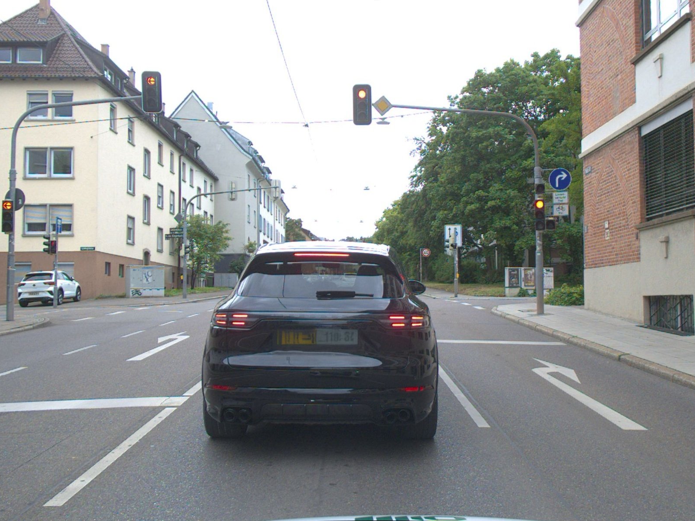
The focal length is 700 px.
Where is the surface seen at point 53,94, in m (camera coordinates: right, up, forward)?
(-15.60, 8.38, 37.78)

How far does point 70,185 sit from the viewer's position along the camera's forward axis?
3750 cm

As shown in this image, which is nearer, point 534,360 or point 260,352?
point 260,352

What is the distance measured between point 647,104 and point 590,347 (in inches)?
236

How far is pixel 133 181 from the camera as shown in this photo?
43631 mm

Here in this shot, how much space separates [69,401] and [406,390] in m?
4.47

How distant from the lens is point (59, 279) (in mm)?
30910

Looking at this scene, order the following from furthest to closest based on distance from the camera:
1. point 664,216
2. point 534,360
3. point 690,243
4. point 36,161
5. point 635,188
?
point 36,161 → point 635,188 → point 664,216 → point 690,243 → point 534,360

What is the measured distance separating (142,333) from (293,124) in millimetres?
13488

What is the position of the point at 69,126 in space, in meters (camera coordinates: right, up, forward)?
(-14.71, 6.77, 37.66)

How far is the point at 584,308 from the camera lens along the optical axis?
1986 cm

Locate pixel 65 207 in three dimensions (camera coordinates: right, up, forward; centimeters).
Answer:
(-1483, 267, 3750)

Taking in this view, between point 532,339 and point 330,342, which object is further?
point 532,339

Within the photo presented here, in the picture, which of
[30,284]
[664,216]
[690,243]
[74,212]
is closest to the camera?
[690,243]

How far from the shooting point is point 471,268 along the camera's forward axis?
60.7 meters

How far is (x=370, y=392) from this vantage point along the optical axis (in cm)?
524

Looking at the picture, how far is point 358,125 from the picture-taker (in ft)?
63.5

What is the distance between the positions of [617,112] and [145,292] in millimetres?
28118

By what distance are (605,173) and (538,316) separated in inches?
158

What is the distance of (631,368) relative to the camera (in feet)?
34.4

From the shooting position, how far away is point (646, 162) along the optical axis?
15888mm

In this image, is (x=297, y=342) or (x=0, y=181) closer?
(x=297, y=342)

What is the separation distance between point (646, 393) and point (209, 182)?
60.5m
